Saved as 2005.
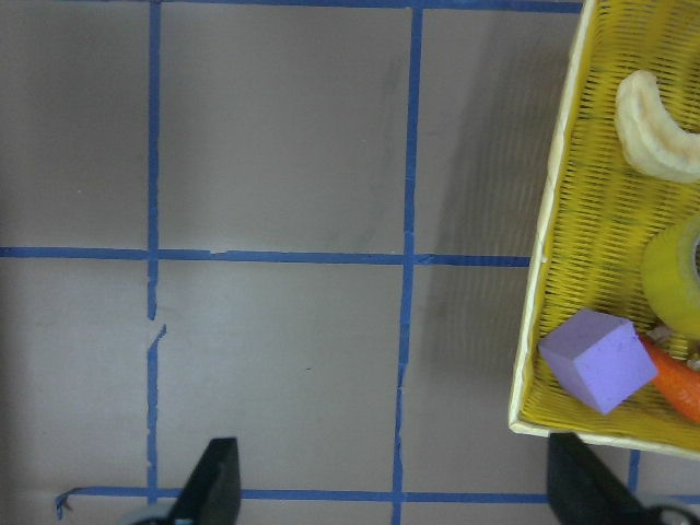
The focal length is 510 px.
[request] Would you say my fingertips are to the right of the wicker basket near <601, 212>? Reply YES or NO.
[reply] NO
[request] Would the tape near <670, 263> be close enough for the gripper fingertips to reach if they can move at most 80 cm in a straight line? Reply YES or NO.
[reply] YES
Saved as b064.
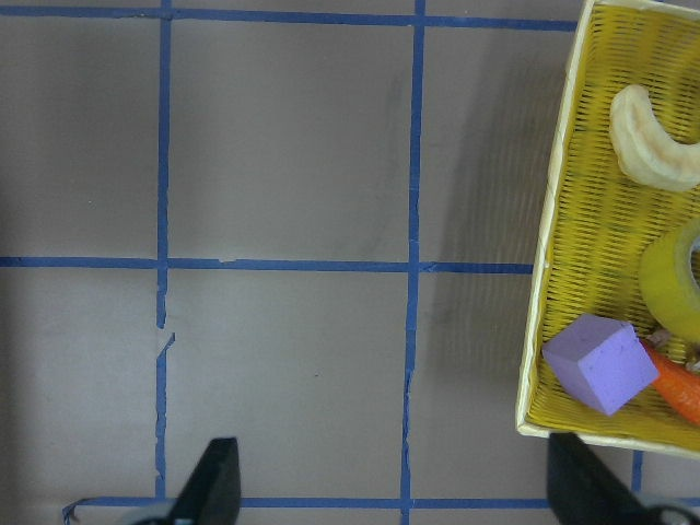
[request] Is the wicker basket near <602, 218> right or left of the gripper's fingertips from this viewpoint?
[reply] right
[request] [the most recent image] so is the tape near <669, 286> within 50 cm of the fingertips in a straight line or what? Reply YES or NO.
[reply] YES
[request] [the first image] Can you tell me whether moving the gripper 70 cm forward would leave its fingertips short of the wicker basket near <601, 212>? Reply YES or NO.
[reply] NO
